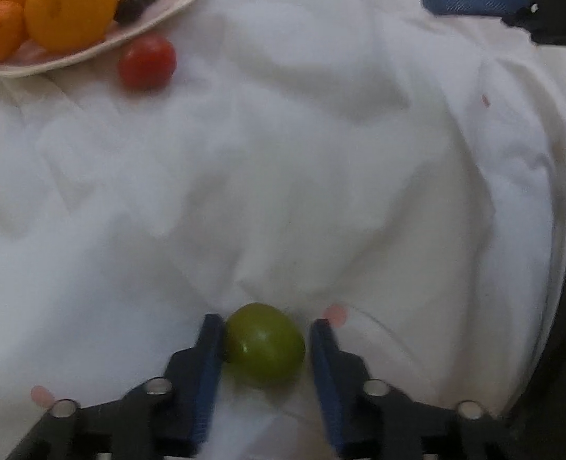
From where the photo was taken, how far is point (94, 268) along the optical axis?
0.396 ft

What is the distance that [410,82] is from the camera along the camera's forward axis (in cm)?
17.2

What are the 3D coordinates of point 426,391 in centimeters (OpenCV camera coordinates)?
(6.6, 7.1, 12.1)

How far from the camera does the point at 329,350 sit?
9.8 centimetres

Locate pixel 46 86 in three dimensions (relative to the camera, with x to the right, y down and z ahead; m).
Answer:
(-0.139, -0.089, 0.139)

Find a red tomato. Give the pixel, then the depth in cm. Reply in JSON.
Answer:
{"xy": [148, 62], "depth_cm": 14.1}

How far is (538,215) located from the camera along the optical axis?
0.171m

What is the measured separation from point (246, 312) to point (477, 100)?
0.214 metres

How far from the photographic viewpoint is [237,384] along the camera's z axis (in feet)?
0.384

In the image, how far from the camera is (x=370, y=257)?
0.137m

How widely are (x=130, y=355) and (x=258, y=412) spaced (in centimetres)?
5.6

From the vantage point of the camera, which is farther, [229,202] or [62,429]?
[229,202]

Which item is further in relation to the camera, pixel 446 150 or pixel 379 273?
pixel 446 150

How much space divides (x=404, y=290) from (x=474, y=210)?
0.066 metres

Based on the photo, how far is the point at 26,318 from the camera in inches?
4.14

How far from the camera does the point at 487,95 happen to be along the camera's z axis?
19.7 cm

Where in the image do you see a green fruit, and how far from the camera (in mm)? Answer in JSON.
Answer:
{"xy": [263, 352], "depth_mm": 105}

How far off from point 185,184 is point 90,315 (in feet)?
0.237

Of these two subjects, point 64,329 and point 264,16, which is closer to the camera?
point 64,329
